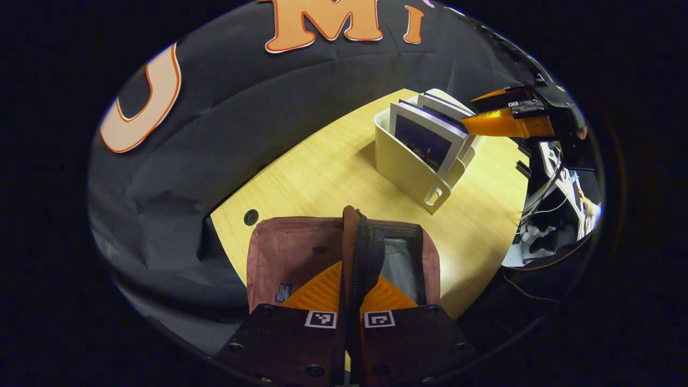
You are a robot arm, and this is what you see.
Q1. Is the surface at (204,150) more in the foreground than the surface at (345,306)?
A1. No

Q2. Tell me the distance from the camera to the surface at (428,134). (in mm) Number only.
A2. 267

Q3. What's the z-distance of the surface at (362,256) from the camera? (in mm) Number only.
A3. 126

